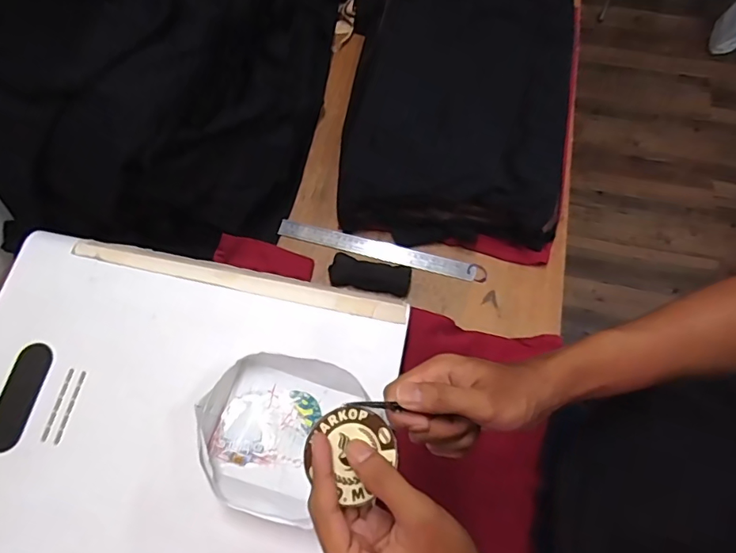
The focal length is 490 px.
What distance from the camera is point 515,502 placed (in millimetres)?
680

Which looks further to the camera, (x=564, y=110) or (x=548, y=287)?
(x=564, y=110)

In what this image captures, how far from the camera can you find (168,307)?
600 millimetres

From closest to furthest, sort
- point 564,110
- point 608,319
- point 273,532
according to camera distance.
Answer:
point 273,532 → point 564,110 → point 608,319

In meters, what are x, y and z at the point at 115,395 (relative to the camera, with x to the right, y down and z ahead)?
(-0.291, 0.137, 0.565)

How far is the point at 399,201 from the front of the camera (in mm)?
738

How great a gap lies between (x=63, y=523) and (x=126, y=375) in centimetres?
16.0

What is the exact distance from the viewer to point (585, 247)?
64.71 inches

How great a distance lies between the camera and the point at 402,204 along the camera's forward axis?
0.744m

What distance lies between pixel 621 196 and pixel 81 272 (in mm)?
1683

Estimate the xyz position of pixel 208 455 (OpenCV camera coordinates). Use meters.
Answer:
(-0.166, 0.186, 0.512)

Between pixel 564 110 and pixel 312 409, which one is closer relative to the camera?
pixel 312 409

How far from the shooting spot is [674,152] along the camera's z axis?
1.789m

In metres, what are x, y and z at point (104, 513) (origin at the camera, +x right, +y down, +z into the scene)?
(-0.277, 0.249, 0.517)

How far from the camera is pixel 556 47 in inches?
34.40

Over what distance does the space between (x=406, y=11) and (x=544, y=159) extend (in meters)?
0.385

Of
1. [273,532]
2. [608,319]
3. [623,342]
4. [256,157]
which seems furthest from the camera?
[608,319]

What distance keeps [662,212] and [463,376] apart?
165.6 cm

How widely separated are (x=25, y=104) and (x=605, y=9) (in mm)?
2169

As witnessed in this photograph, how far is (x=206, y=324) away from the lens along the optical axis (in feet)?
1.939

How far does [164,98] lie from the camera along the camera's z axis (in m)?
0.619

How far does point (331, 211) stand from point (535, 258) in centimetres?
34.0

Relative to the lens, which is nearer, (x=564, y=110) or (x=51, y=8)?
(x=51, y=8)
